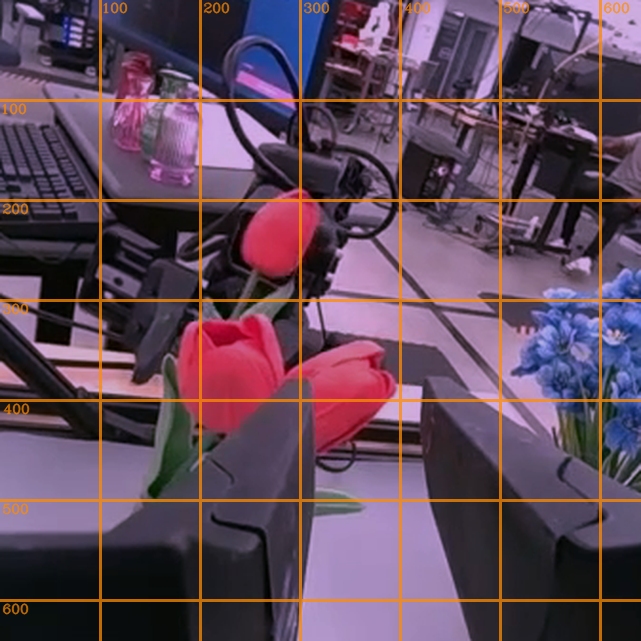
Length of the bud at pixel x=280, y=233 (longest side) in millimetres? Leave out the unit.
49
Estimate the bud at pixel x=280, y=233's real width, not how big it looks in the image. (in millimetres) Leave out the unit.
34
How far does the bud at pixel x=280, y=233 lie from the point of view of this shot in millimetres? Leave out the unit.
323
